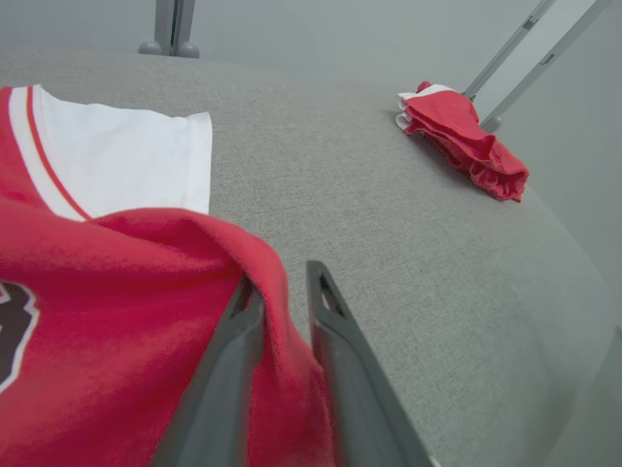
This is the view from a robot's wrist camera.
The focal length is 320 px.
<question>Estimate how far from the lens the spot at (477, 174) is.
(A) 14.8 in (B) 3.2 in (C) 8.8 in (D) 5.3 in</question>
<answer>A</answer>
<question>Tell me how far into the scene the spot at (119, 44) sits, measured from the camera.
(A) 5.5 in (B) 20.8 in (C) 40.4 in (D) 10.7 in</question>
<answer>B</answer>
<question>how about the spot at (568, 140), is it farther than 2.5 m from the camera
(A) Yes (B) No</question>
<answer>B</answer>
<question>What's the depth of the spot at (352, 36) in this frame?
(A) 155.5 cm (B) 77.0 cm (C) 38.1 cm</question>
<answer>B</answer>
